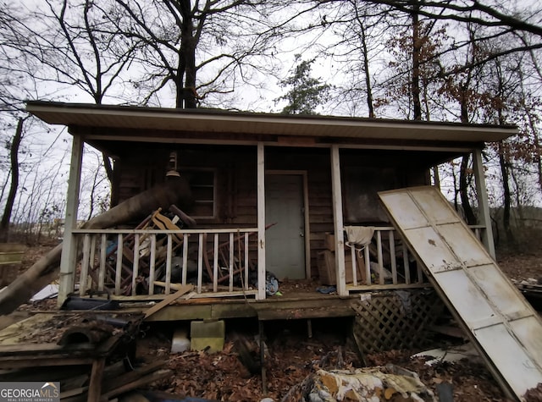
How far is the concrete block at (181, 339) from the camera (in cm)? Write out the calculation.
Edge pixels: (180, 327), (180, 353)
Actual span ≈ 34.0 cm
Apparent span = 353 - 327 = 26 px
Focal length ≈ 270 px
Distance from the camera = focal length × actual span / apparent span = 270 × 34.0 / 26 = 353.1 cm
